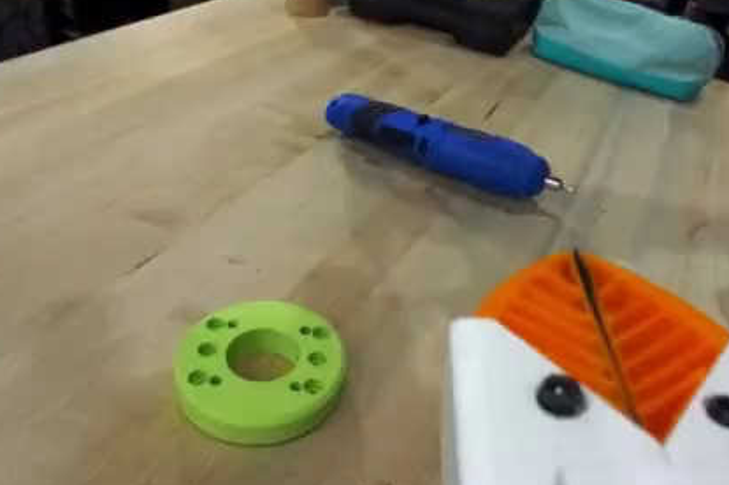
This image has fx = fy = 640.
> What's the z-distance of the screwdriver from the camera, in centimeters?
54.1
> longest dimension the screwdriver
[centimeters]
22.5
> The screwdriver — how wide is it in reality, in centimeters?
4.5
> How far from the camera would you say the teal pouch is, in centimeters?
81.6
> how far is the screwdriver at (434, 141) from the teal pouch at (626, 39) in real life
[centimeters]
40.9
